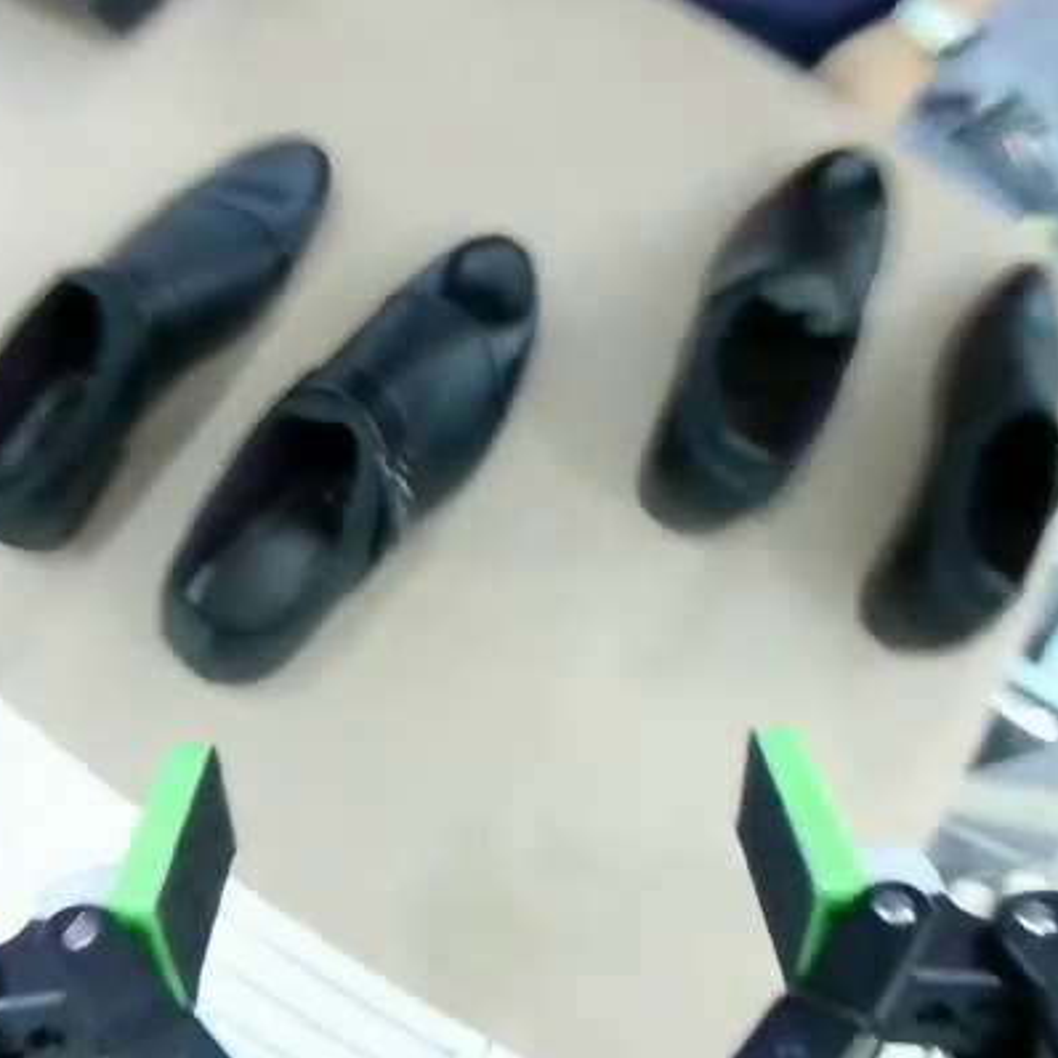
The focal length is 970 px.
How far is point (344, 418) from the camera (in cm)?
39.7
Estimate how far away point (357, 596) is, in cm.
47.9
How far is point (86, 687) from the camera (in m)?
0.455
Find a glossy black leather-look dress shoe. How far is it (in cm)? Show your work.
Pixel: (774, 333)
Endpoints: (697, 316), (846, 367)
Size in the image = sqrt((846 - 697)**2 + (367 - 316)**2) = 157 px
Real size ~ 7.7 cm
Distance = focal length * real size / size in the image = 970 * 7.7 / 157 = 47.6 cm
